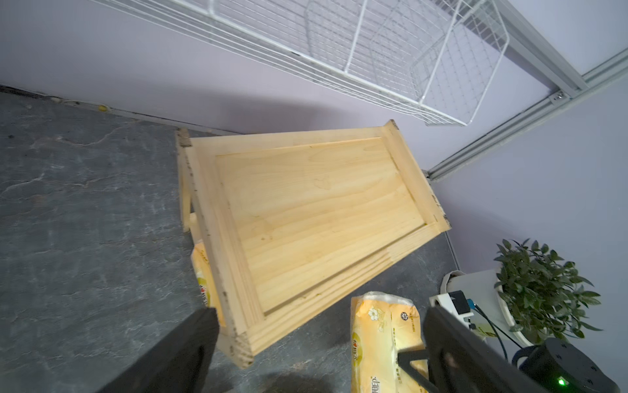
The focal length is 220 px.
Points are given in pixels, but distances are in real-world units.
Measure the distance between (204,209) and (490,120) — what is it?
29.70 inches

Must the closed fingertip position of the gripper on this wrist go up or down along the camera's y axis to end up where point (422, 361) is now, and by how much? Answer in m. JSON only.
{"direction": "down", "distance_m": 0.172}

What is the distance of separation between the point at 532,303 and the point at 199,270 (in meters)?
0.606

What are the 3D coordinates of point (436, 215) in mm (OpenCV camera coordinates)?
(178, 31, 327)

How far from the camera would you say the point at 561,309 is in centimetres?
41.7

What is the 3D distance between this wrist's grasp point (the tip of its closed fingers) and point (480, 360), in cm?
5.7

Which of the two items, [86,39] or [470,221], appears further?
[470,221]

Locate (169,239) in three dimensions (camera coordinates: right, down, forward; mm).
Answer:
(-232, 68, 349)

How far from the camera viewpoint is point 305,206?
0.774ft

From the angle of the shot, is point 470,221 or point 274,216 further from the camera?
point 470,221

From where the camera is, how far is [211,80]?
1.274 feet

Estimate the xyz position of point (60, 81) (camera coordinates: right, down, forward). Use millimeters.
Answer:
(-398, -163, 342)

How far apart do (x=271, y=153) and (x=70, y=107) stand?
1.239 feet

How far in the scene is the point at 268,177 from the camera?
0.228 meters

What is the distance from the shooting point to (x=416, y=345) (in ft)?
1.050

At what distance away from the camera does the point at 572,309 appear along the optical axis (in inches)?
16.77

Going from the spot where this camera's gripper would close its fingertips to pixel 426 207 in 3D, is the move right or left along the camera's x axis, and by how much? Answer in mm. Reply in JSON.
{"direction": "right", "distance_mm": 166}

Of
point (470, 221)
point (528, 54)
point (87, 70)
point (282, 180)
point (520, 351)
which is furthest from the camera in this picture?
point (470, 221)

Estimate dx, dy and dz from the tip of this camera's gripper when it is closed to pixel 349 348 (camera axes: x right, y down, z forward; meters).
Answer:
(0.063, 0.221, 0.318)

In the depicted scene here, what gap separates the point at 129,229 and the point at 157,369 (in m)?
0.350

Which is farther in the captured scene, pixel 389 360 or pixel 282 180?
pixel 389 360

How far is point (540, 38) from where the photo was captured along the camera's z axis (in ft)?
1.258

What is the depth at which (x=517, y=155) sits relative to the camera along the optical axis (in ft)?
2.053

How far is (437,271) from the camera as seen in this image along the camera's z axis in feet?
1.995

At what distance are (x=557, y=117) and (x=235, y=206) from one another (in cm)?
80.1

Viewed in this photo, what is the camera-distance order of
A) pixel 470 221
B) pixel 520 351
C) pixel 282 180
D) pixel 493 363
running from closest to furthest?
1. pixel 493 363
2. pixel 282 180
3. pixel 520 351
4. pixel 470 221

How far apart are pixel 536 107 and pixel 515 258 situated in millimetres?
388
